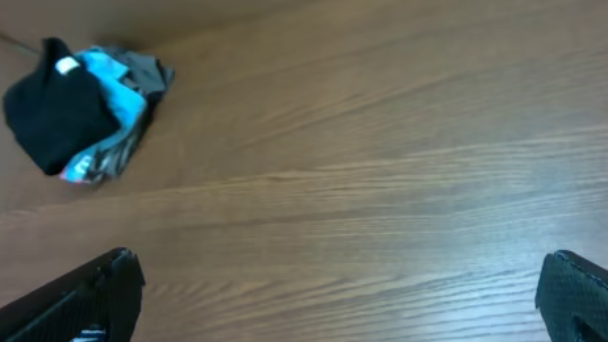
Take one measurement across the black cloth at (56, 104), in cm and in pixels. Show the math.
Real size ≈ 18.6 cm
Edges: (16, 138), (92, 75)
Apparent size = √((92 − 16)² + (138 − 75)²) = 99 px
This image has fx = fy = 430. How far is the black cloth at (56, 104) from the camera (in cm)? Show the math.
Depth = focal length × real size ÷ apparent size = 430 × 18.6 ÷ 99 = 80.8 cm
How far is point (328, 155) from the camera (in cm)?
65.8
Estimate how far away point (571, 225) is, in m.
0.479
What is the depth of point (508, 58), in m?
0.616
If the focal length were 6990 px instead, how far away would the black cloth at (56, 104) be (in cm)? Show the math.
Depth = focal length × real size ÷ apparent size = 6990 × 18.6 ÷ 99 = 1313.3 cm
